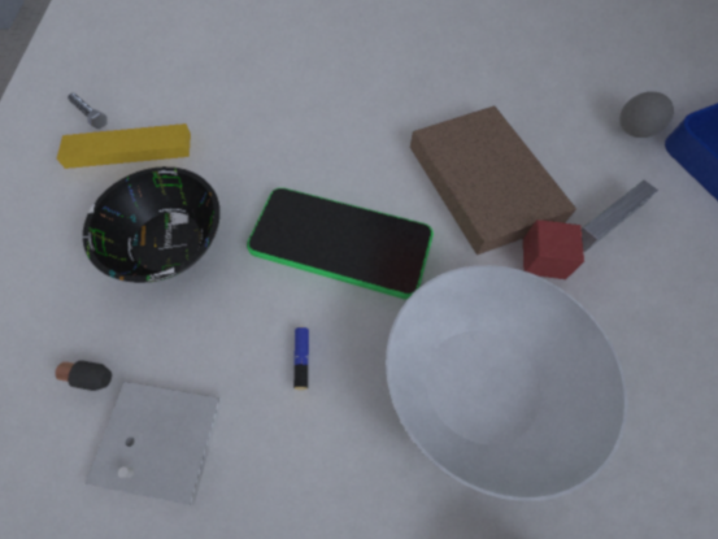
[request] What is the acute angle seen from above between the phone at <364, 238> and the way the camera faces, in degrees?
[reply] 76
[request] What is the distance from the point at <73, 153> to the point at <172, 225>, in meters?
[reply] 0.127
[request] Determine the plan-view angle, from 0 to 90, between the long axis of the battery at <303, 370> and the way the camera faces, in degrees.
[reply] 6
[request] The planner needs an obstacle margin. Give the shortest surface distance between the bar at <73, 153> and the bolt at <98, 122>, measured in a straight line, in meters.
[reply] 0.015
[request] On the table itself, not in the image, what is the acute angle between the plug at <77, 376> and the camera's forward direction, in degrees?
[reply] 85
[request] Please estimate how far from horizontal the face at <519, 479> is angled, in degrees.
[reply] 55
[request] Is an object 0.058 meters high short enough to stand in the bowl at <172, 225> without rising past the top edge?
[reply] No
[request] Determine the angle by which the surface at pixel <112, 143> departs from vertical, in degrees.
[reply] 90
